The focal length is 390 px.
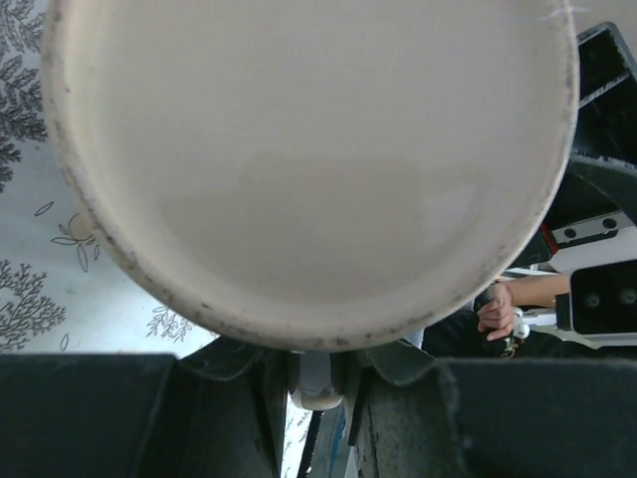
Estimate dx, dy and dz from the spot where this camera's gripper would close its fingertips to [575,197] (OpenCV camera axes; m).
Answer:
(0.140, -0.044, 0.058)

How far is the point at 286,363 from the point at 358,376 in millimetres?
37

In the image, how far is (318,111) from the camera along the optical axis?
0.240 ft

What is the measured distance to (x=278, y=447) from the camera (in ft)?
0.29

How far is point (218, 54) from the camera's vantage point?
7.1cm

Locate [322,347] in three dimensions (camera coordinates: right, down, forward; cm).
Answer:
(0.1, 1.9, 7.0)

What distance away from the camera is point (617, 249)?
21.1 cm

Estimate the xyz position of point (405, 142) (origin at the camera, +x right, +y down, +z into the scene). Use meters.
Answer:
(0.016, -0.019, 0.075)

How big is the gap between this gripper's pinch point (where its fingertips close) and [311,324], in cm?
7.9

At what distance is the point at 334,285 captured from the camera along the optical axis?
0.07m

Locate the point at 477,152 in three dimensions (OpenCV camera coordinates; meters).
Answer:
(0.031, -0.018, 0.076)

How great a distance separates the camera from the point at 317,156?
7.4 centimetres

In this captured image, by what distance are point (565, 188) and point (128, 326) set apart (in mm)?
226

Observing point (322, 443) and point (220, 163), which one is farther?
point (322, 443)

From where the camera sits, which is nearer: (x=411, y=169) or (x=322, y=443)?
(x=411, y=169)

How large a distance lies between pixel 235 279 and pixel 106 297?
101mm

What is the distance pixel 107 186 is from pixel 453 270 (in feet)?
0.21

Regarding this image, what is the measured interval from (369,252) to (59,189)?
0.361 ft

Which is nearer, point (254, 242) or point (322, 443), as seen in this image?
point (254, 242)

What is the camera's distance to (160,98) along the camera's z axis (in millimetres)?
71

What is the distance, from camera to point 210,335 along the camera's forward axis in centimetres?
20.7

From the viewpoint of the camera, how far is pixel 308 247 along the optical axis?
0.07 m

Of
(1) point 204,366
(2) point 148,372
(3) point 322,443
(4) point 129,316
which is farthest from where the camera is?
(3) point 322,443

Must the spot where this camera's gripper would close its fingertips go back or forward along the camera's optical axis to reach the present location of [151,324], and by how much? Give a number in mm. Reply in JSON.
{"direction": "forward", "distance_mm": 20}

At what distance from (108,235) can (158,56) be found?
3.4 cm

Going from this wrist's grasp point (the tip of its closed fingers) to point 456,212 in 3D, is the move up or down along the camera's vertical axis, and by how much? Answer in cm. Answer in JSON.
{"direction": "up", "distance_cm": 2.5}

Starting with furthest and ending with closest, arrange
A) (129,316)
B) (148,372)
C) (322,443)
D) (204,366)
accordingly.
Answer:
(322,443), (129,316), (204,366), (148,372)
